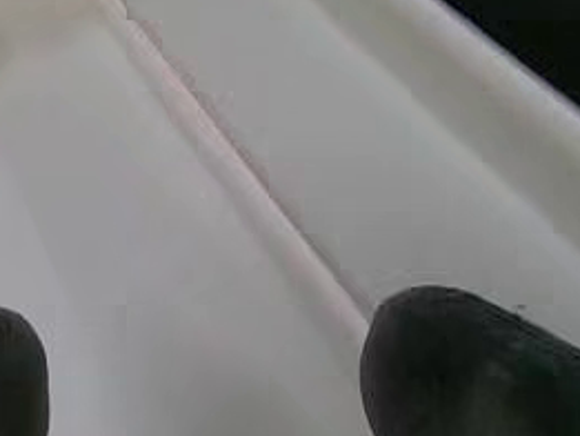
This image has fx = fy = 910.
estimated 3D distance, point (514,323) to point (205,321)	3.6 in
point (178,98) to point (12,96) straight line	2.4 in
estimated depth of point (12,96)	9.7 in
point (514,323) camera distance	3.4 in
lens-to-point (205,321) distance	6.7 in
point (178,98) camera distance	8.6 in
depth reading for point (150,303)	7.1 in
